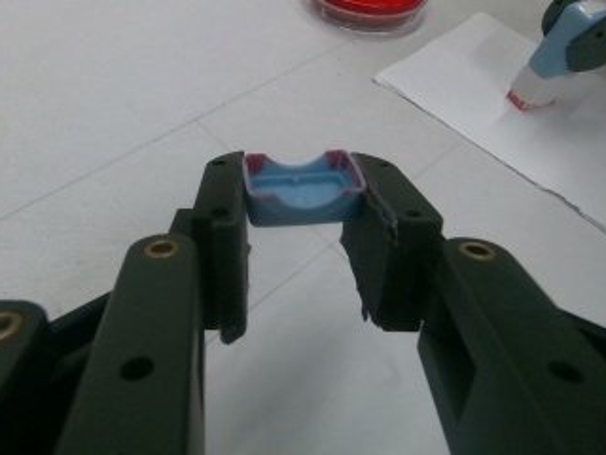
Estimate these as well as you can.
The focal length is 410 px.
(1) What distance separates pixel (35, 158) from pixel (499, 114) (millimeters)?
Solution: approx 229 millimeters
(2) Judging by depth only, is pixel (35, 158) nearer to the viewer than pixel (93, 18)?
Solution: Yes
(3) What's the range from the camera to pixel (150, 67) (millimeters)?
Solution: 215 millimeters from the camera.
